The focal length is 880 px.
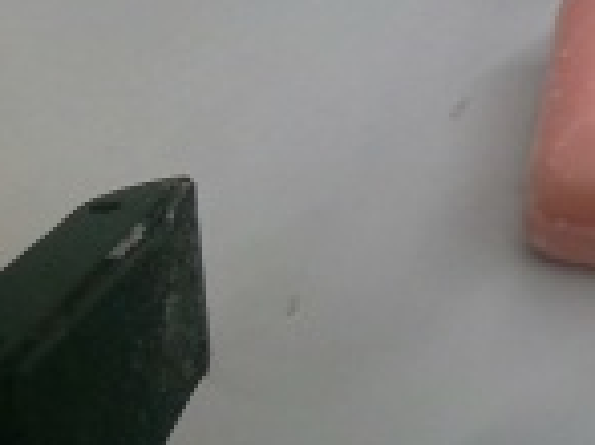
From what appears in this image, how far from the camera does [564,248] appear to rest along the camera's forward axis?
0.147m

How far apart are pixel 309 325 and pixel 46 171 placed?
0.061 m

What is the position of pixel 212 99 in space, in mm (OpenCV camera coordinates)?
(-16, -25, 184)

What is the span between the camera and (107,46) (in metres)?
0.194

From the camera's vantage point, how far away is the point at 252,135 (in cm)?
17.9

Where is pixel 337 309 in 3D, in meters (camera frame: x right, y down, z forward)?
(0.008, 0.015, 0.158)

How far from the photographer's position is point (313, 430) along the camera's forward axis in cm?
14.7

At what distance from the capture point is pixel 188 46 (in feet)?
0.632

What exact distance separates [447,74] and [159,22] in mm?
63

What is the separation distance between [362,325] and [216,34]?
76 millimetres

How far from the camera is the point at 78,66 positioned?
0.192 m

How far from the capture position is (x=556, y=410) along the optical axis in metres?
0.144

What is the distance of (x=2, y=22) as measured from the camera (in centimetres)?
20.0

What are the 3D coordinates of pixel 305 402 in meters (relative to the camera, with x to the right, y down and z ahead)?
(0.002, 0.030, 0.150)

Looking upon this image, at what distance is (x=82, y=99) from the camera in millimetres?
187
